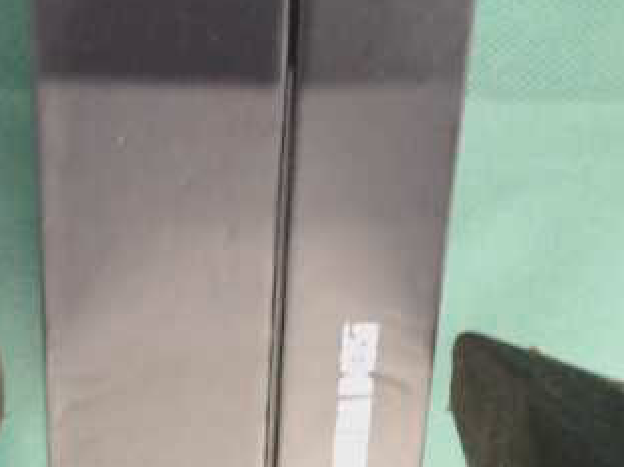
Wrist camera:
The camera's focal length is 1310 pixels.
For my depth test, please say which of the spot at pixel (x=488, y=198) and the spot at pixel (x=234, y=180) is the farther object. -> The spot at pixel (x=488, y=198).
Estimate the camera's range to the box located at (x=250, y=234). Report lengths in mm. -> 157 millimeters.
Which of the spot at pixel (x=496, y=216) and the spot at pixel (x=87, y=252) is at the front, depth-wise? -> The spot at pixel (x=87, y=252).
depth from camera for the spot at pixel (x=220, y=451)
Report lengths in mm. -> 167 millimeters.
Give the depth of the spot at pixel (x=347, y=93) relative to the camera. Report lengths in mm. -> 152 millimeters.
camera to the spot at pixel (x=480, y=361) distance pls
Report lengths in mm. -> 154 millimeters.
